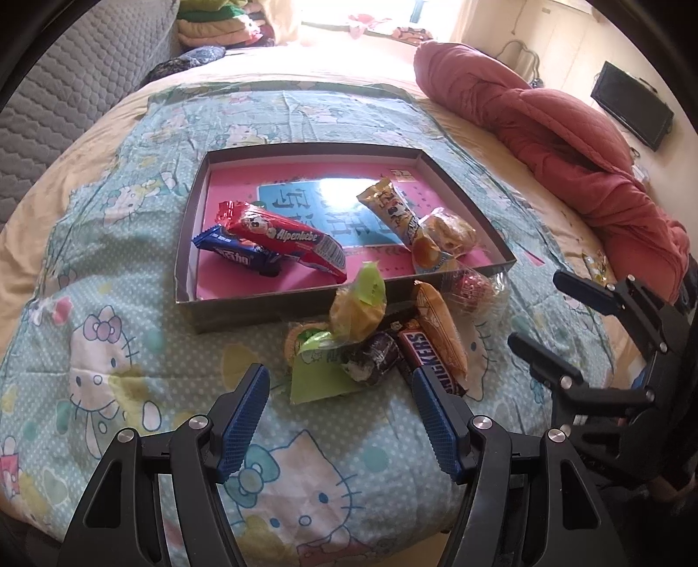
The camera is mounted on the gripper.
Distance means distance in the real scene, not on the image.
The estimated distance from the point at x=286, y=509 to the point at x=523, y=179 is 71 centimeters.
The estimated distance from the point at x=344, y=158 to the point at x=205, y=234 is 22 centimeters.
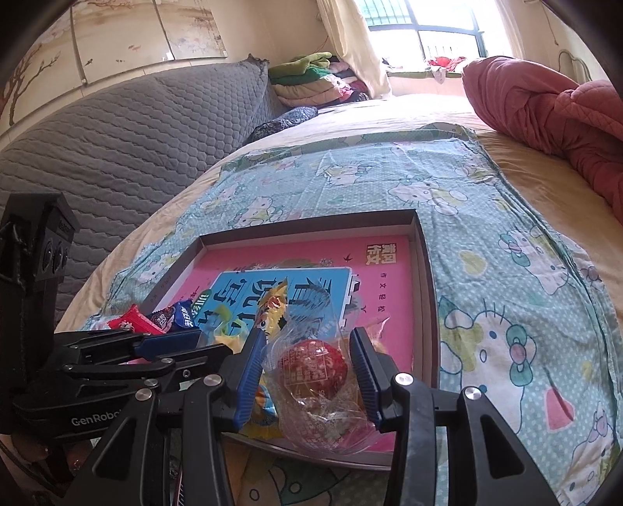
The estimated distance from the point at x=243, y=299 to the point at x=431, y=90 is 281 centimeters.
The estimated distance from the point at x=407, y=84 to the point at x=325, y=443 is 284 centimeters.
